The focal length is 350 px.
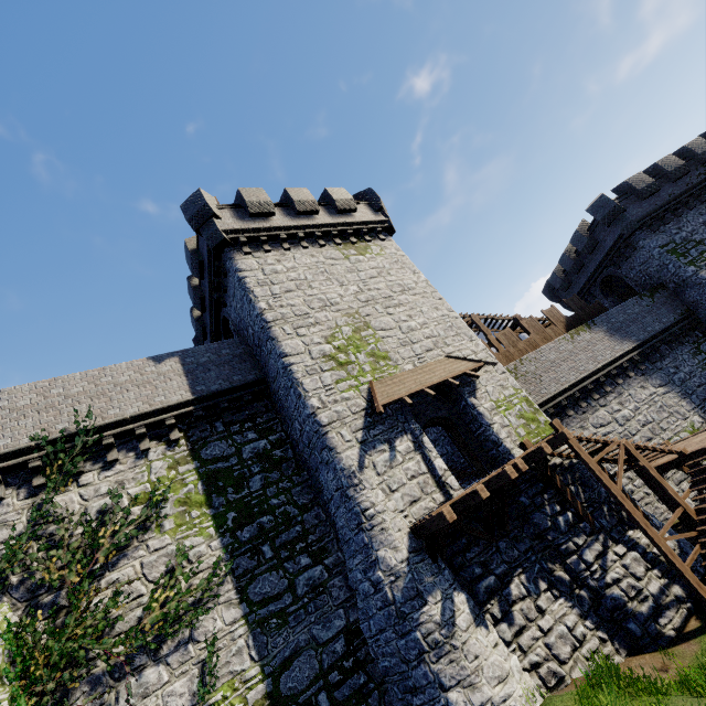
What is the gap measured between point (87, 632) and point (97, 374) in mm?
8277

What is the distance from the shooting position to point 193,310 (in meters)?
22.2

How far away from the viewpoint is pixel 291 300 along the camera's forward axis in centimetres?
1538

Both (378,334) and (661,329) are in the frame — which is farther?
(661,329)

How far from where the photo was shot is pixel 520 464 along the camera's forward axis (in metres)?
10.6

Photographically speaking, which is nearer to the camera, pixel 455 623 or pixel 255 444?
pixel 455 623

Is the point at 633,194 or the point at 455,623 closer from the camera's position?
the point at 455,623

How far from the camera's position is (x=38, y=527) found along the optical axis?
10.4 meters

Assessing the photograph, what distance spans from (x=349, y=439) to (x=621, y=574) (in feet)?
31.5

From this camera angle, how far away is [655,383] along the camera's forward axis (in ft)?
65.6

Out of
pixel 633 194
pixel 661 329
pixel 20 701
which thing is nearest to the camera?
pixel 20 701

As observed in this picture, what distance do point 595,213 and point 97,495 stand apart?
31.5 metres

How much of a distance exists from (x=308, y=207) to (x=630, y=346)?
20.1 m

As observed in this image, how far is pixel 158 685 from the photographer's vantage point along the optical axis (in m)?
9.39

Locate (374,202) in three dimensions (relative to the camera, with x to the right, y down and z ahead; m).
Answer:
(1.31, -9.18, 21.52)

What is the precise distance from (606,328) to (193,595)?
2436 cm

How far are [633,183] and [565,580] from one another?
25.5m

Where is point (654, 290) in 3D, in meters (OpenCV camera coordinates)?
(19.79, -4.09, 23.16)

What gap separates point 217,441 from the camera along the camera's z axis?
45.1 ft

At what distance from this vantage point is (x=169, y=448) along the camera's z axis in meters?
13.1

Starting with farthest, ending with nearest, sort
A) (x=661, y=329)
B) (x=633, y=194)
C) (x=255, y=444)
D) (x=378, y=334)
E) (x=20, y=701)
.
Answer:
1. (x=633, y=194)
2. (x=661, y=329)
3. (x=378, y=334)
4. (x=255, y=444)
5. (x=20, y=701)

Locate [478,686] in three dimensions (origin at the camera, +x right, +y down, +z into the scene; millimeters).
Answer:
(2979, 7939, 8398)

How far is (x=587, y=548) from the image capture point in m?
11.7
